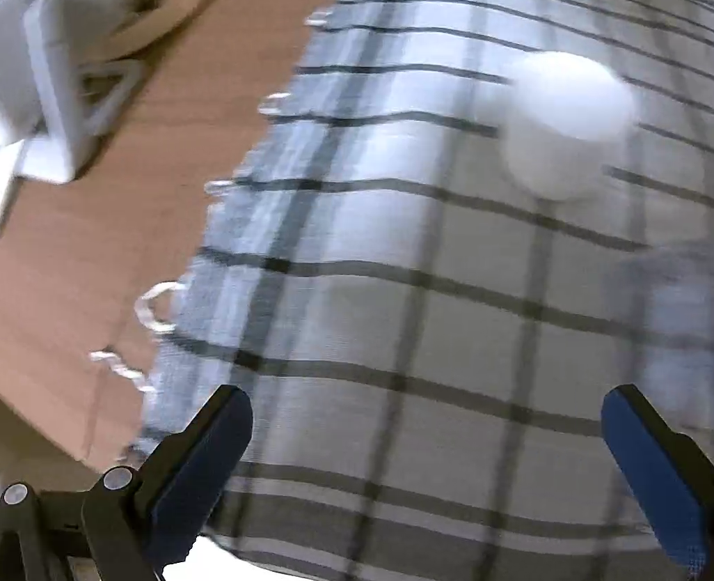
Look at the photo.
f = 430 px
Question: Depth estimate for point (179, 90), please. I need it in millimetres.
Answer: About 319 mm.

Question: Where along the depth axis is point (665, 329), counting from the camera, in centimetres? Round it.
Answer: About 19 cm.

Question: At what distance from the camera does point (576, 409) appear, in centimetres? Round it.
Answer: About 18 cm.

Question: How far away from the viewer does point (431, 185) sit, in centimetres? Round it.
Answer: About 24 cm.

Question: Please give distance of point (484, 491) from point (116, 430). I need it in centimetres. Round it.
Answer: About 21 cm.

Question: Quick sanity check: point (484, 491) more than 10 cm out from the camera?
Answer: Yep.

